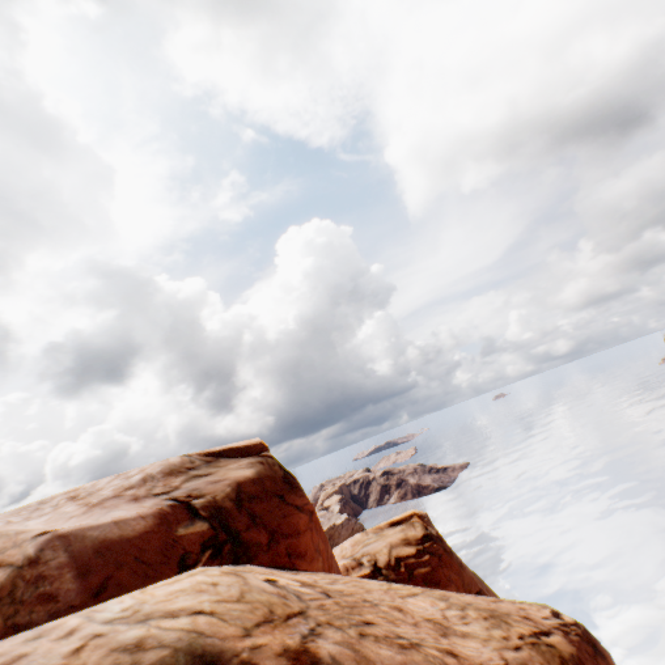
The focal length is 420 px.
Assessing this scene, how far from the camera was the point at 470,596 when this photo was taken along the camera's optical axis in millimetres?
9770

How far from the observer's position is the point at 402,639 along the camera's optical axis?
644 centimetres

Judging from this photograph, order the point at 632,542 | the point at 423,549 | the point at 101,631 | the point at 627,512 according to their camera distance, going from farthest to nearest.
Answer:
the point at 627,512 > the point at 632,542 > the point at 423,549 > the point at 101,631

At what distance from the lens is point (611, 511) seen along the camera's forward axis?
6366 cm

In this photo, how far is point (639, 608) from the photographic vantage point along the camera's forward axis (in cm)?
4085

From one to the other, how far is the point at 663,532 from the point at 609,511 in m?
12.1

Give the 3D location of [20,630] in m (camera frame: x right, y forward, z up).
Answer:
(-4.72, 6.83, -4.56)

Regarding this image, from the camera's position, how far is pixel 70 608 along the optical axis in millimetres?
7541

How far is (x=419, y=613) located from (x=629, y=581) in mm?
54148

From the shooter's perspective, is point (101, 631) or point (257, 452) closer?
point (101, 631)

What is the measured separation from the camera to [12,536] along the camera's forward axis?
8.64 m

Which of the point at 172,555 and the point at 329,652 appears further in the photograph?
the point at 172,555

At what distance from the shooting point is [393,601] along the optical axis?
8493mm

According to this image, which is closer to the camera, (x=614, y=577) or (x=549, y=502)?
(x=614, y=577)

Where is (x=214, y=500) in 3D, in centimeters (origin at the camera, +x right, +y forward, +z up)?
(-325, 1208, -475)

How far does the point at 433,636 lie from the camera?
6946 millimetres

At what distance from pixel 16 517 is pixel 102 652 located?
361 inches

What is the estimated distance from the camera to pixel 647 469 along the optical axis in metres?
73.9

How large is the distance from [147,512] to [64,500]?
11.9ft

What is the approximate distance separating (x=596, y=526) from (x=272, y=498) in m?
67.4

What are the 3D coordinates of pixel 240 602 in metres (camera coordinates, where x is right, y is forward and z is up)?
(-1.32, 6.36, -4.00)

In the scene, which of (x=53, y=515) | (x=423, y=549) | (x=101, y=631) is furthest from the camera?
(x=423, y=549)

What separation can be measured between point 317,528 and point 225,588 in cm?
714
